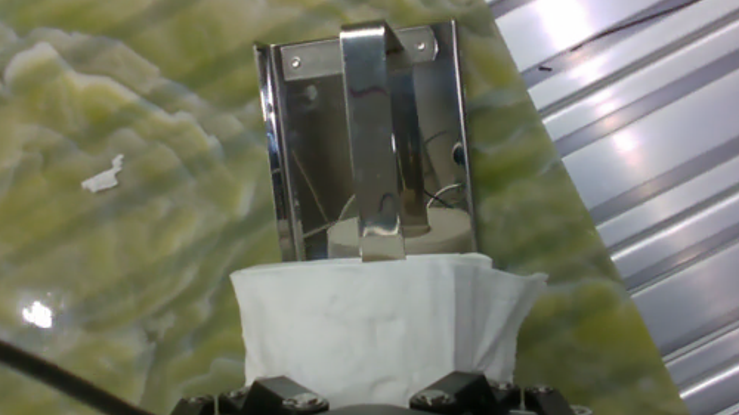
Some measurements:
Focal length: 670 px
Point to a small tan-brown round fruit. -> Not in the image
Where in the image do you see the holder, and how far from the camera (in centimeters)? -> (311,145), 35 centimetres
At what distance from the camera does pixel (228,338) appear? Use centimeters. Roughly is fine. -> About 36 centimetres
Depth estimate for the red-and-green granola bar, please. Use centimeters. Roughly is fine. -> No red-and-green granola bar in this image
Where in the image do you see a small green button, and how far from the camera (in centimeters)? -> Not visible
